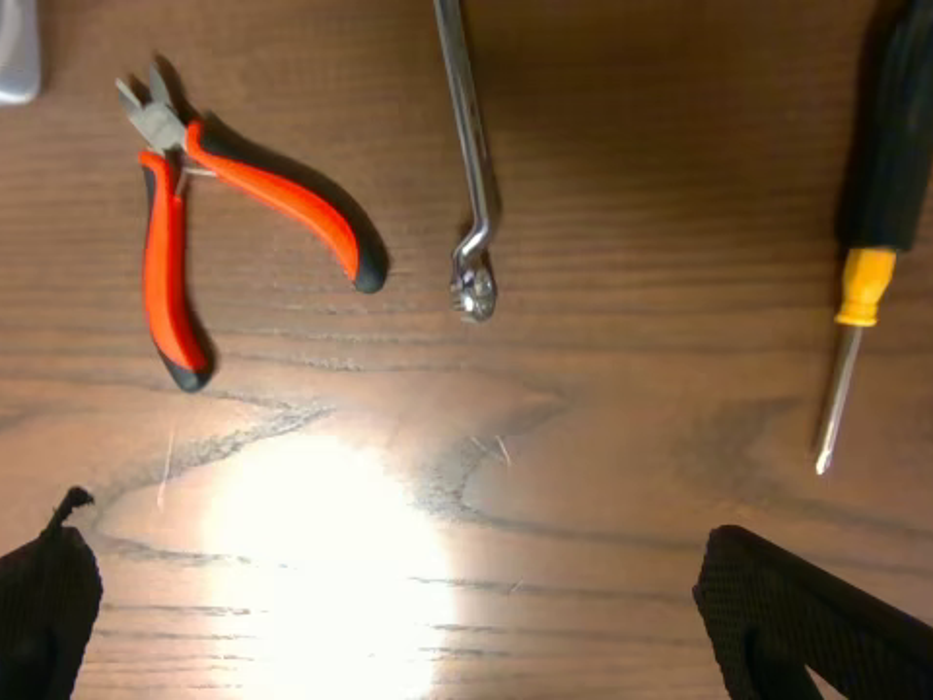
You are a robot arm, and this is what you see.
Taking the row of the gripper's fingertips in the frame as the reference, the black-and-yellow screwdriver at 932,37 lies above it.
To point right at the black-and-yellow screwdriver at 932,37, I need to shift 15.2 centimetres to the right and 7.7 centimetres up.
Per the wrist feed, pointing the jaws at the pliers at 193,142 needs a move up.
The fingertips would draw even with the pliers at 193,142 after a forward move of 14.1 centimetres.
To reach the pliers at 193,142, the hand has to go left.
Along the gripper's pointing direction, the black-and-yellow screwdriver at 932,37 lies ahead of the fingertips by 12.8 centimetres.
